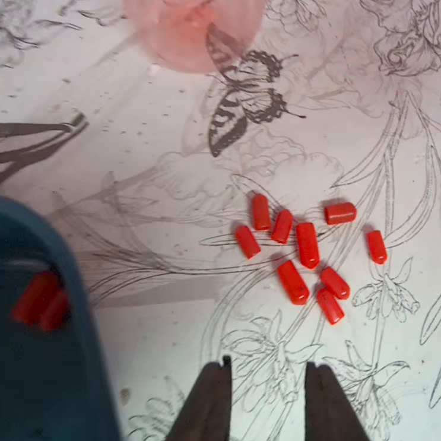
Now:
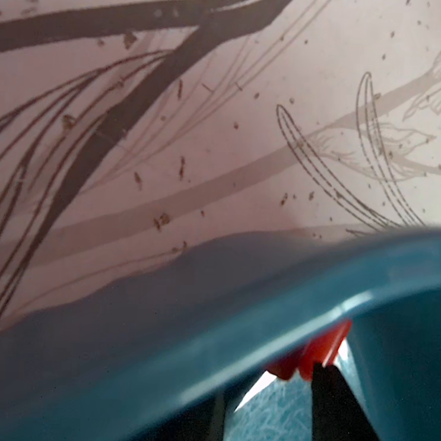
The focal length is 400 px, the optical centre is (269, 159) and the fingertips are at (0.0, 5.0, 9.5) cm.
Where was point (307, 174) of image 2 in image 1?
[67, 224]
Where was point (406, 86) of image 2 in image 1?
[136, 175]
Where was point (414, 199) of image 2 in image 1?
[143, 236]
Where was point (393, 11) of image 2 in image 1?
[129, 140]
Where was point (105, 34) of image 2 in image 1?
out of view
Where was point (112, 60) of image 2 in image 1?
out of view
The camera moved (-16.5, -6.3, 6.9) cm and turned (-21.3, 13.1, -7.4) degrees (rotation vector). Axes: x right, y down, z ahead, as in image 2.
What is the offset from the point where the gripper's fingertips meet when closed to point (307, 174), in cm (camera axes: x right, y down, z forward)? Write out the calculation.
Match in image 1: (67, 224)
Lens distortion: small
With the camera's turn undone = (67, 224) rotated by (21.3, -13.1, 7.4) degrees = (-71, 32)
Parallax in x = -71 - 307 = -378 px
Pixels from centre = -71 - 269 = -340 px
Depth = (focal length * move right - pixels from centre * move ahead) / parallax = (400 * (-16.5) - (-340) * 6.9) / (-378) = (-6600 - (-2346)) / (-378) = -4254 / (-378) = 11.3 cm
Right of the camera = (x - centre x) * depth / focal length = (307 - 269) * 11.3 / 400 = 1.1 cm
Down from the camera = (y - centre y) * depth / focal length = (174 - 159) * 11.3 / 400 = 0.4 cm
Offset = (right, down, depth) - fingertips = (1.1, 0.4, 11.3) - (0.0, 5.0, 9.5) = (1.1, -4.6, 1.8) cm
Between the fingers? no
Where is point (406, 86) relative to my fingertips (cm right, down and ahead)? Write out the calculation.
Match in image 1: (136, 175)
Lens distortion: small
With the camera's turn undone = (136, 175) rotated by (21.3, -13.1, 7.4) degrees = (19, -15)
Parallax in x = 19 - 406 = -387 px
Pixels from centre = 19 - 269 = -250 px
Depth = (focal length * move right - pixels from centre * move ahead) / parallax = (400 * (-16.5) - (-250) * 6.9) / (-387) = (-6600 - (-1725)) / (-387) = -4875 / (-387) = 12.6 cm
Right of the camera: about 4.3 cm
Down from the camera: about -2.1 cm
Offset = (right, down, depth) - fingertips = (4.3, -2.1, 12.6) - (0.0, 5.0, 9.5) = (4.3, -7.1, 3.1) cm
Between the fingers? no
